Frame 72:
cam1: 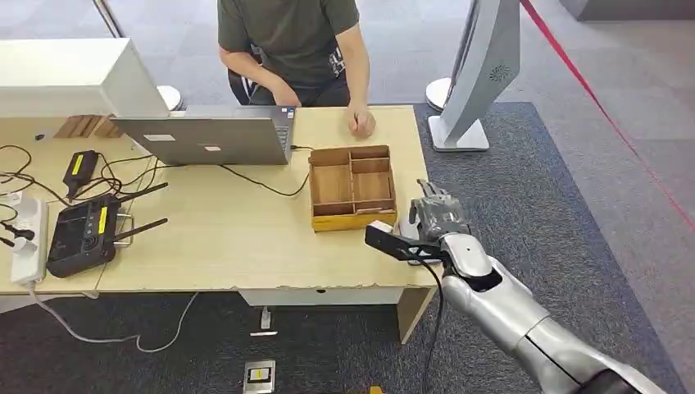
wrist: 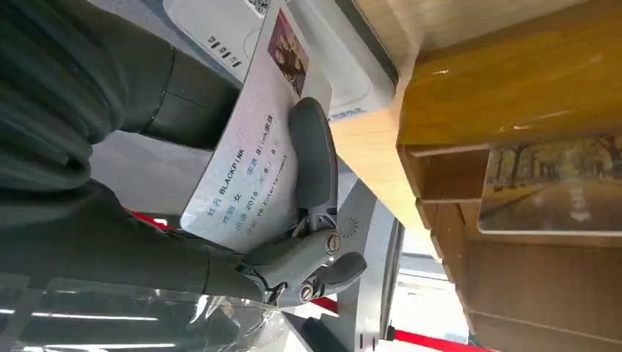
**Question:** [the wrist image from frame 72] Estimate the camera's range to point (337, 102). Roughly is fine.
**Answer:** 203 mm

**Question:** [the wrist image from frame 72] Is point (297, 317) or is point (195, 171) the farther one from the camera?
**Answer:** Point (195, 171)

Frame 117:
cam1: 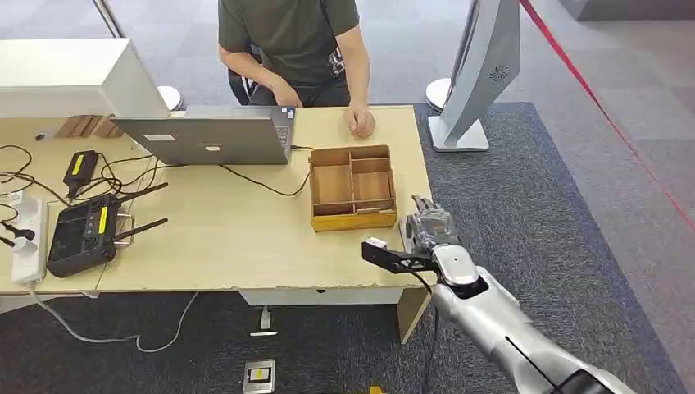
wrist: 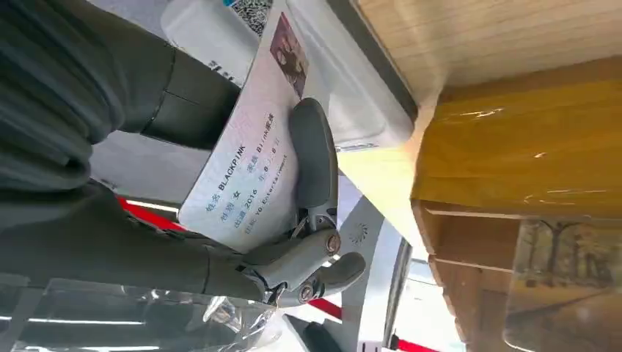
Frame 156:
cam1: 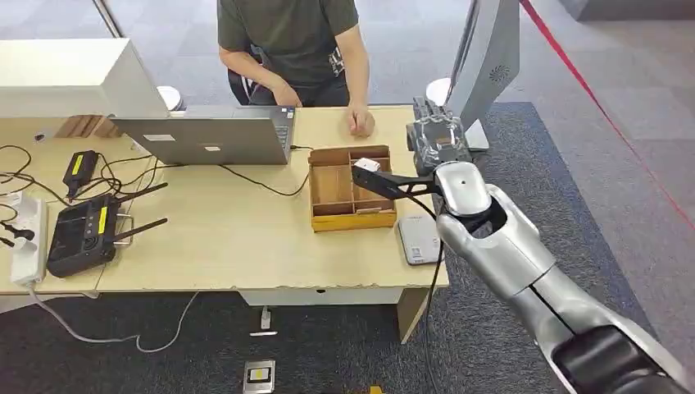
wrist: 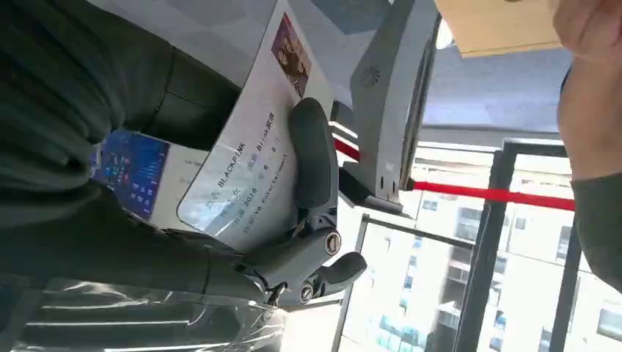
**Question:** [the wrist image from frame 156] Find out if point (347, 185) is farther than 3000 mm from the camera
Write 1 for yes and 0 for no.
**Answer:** 0

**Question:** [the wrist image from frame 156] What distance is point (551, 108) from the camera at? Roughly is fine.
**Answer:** 2169 mm

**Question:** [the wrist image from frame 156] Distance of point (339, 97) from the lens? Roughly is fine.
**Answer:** 3117 mm

